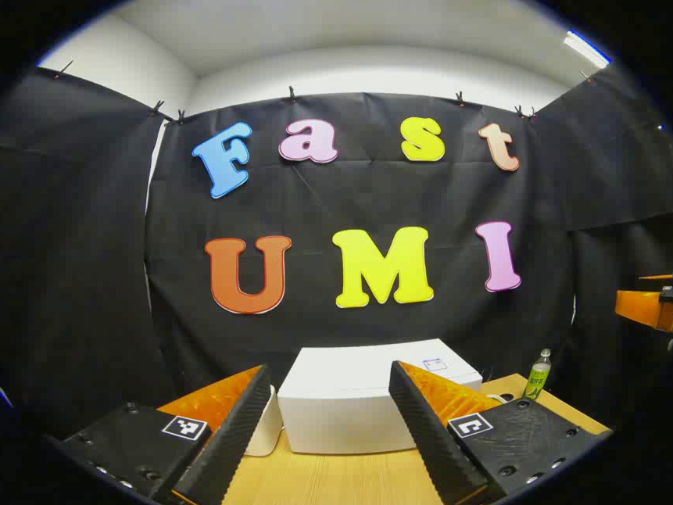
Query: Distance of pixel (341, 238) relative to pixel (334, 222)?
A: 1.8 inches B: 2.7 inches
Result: B
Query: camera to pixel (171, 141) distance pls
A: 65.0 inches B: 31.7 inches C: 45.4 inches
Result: B
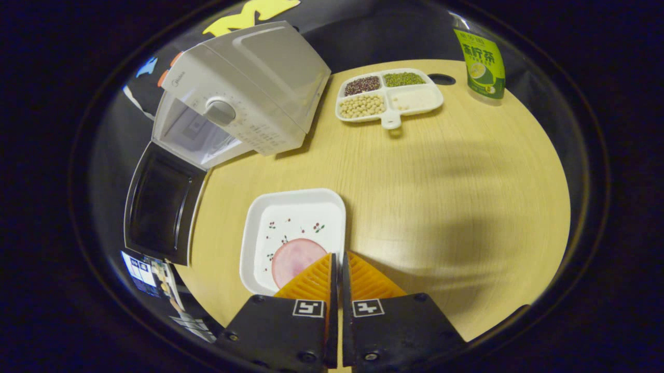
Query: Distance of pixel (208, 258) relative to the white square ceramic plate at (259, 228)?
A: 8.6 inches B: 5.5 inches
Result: A
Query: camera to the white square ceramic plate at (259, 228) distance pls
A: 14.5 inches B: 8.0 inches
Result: B
